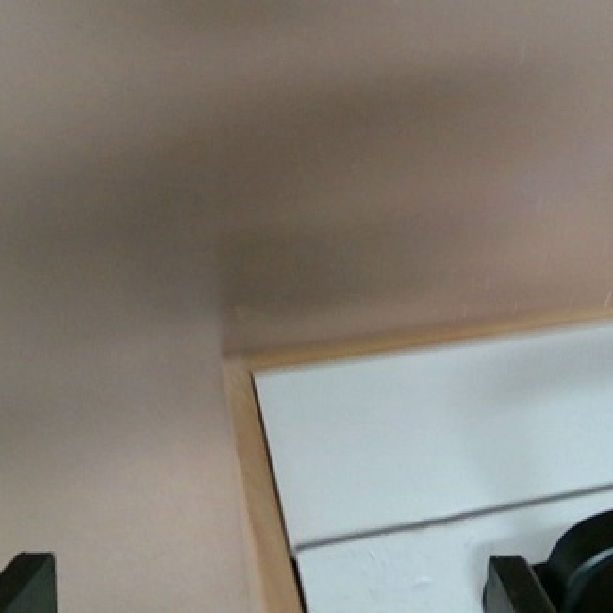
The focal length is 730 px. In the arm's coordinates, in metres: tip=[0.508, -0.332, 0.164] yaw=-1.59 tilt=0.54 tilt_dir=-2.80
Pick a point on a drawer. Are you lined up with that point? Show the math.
Drawer: at (447, 432)
Where the gripper would land: (206, 220)
Gap right in the picture ≈ 0.083 m
Gap up in the picture ≈ -0.070 m
Picture right, in the arm's axes = (cos(yaw), sin(yaw)) = (cos(-1.59), sin(-1.59)) = (-0.019, -1.000)
Picture up, in the arm's axes = (-sin(yaw), cos(yaw)) = (1.000, -0.019)
Move = gap right × picture right + gap up × picture up = 0.083 × (-0.019, -1.000) + (-0.070) × (1.000, -0.019) = (-0.072, -0.082) m
Target = tip + move = (0.508, -0.332) + (-0.072, -0.082) = (0.436, -0.414) m
Length of the move = √((-0.072)² + (-0.082)²) = 0.109 m
Lined up (within 0.02 m)? 0.109 ≥ 0.02, so no
